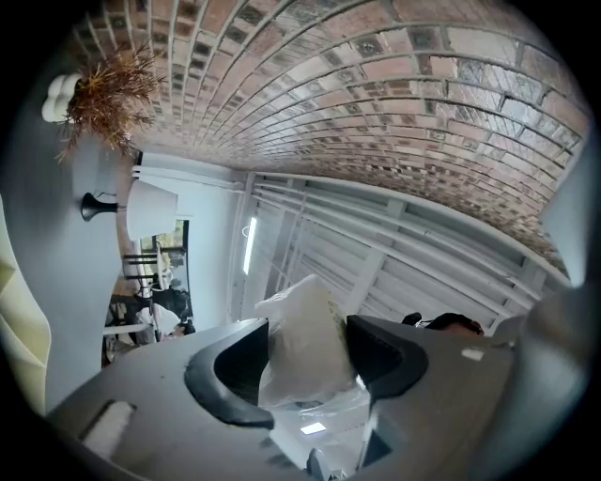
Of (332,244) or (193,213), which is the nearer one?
(332,244)

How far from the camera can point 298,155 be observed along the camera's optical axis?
3.231 ft

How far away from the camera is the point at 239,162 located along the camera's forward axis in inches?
76.72

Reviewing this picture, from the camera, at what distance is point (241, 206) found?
2.97 m

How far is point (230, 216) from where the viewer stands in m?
3.44

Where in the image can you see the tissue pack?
[306,338]

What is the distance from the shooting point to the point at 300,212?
195.0cm

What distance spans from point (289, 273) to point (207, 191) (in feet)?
8.80

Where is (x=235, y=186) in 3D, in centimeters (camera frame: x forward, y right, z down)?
(301.8, -161.0, -129.3)

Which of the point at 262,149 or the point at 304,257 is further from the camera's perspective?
the point at 304,257

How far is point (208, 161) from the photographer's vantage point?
2.28 meters

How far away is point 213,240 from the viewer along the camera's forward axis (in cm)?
333.9

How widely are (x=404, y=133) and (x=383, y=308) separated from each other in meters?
1.84

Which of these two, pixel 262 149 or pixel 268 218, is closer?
pixel 262 149

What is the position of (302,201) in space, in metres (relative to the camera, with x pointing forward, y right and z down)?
(1.864, -0.013, -0.538)

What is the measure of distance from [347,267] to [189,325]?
2.25m

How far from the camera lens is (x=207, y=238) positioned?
3.21m

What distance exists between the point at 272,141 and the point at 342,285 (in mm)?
1905
